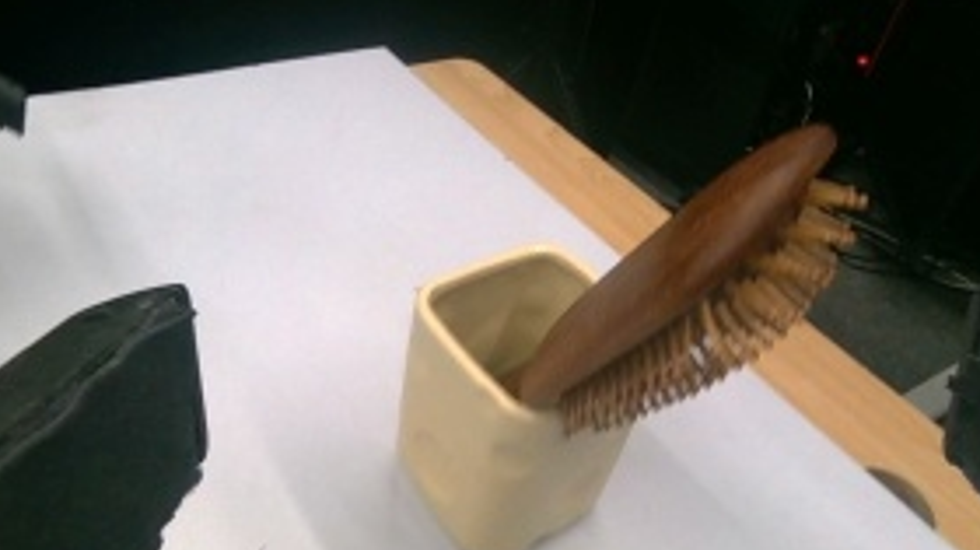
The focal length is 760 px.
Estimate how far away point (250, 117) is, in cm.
58.0
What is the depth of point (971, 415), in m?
0.083
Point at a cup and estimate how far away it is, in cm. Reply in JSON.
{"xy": [502, 418], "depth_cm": 27.0}
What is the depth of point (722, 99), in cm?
164.3
